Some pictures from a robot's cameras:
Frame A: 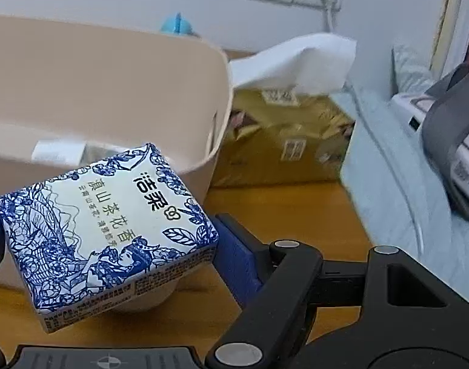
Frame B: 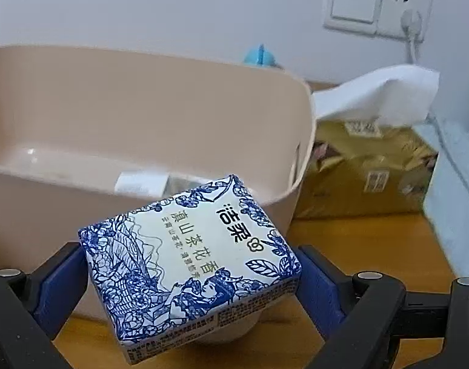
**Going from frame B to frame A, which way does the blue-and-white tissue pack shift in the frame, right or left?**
left

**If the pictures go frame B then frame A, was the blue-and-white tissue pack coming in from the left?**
no

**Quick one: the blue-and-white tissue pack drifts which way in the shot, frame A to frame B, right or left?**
right

